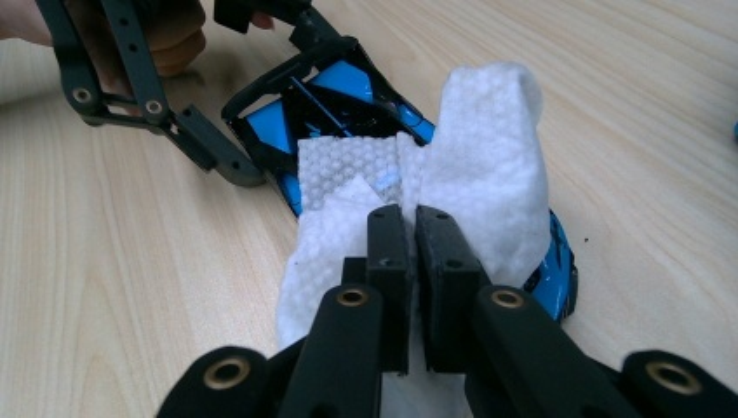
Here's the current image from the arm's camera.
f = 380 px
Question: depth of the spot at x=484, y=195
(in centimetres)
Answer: 9.0 centimetres

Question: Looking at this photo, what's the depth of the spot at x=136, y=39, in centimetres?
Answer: 14.2 centimetres

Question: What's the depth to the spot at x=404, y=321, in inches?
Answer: 2.8 inches

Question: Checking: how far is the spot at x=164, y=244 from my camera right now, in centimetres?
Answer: 16.8 centimetres

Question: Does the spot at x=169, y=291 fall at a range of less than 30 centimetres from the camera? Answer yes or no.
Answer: Yes

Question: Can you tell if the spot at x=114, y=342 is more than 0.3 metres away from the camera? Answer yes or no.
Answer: No

